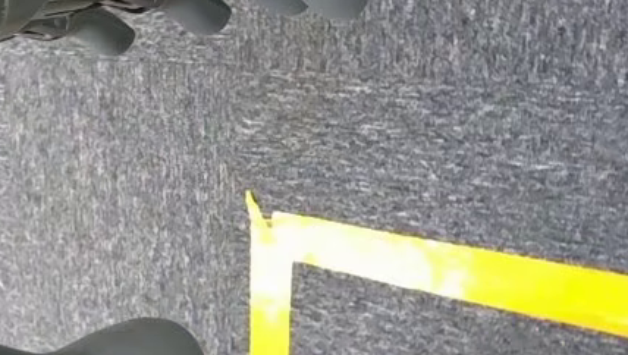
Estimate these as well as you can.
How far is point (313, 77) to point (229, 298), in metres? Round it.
0.35 m
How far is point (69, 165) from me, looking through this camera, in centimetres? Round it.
104 cm
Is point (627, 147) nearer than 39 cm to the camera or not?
No
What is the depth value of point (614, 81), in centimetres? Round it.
64 cm
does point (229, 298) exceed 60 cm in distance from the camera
Yes
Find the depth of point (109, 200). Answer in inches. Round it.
40 in
